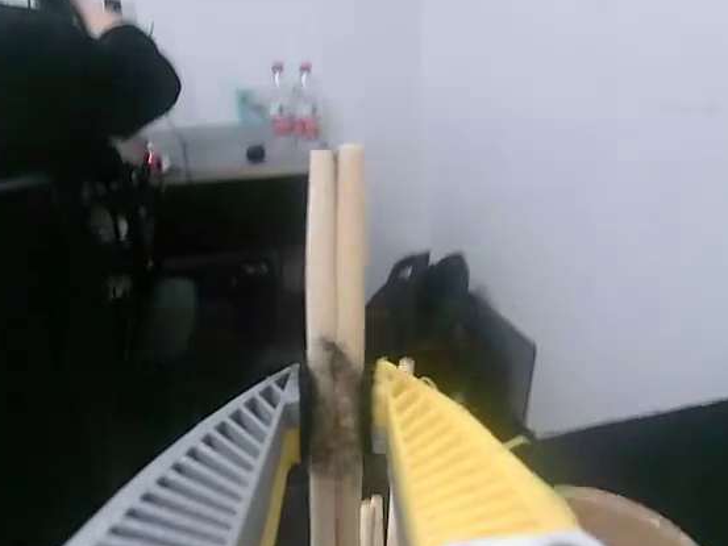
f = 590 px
what depth is point (x=561, y=184) at
Answer in m. Answer: 0.910
Give an estimate of the distance between point (x=471, y=87) and point (x=600, y=261). Answer in m. Answer: 0.442
What's the camera depth reading for point (x=471, y=87) in m? Answer: 1.111
Point (x=600, y=261) is how far from the camera in m? Answer: 0.851
